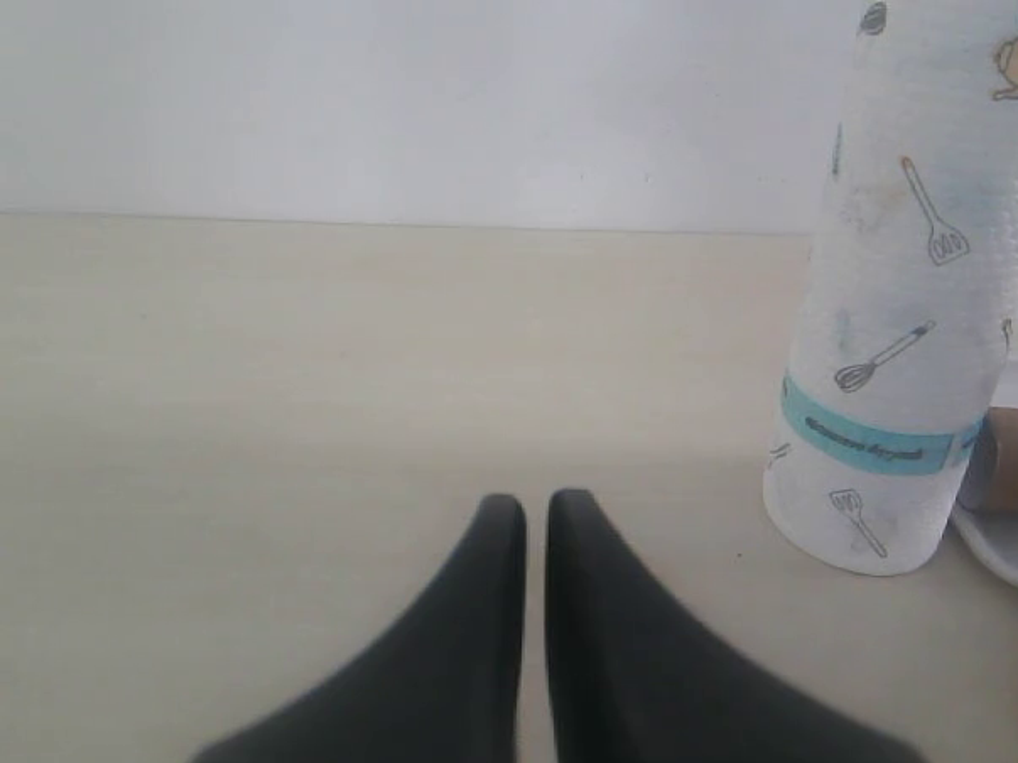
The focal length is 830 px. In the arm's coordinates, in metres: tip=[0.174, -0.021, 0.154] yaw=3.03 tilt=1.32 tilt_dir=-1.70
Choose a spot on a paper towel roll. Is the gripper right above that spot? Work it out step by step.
Paper towel roll: at (958, 139)
Where the gripper would land: below the image
Error right in the image ≈ 0.132 m
Error up in the image ≈ 0.185 m
Image right, in the arm's axes = (cos(yaw), sin(yaw)) = (cos(3.03), sin(3.03)) = (-0.994, 0.111)
Image up, in the arm's axes = (-sin(yaw), cos(yaw)) = (-0.111, -0.994)
Move = error right * image right + error up * image up = 0.132 * (-0.994, 0.111) + 0.185 * (-0.111, -0.994) = (-0.152, -0.169) m
New position = tip + move = (0.174, -0.021) + (-0.152, -0.169) = (0.022, -0.190) m
Distance to move = sqrt((-0.152)^2 + (-0.169)^2) = 0.227 m
Lined up (within 0.02 m)? 0.227 >= 0.02, so no
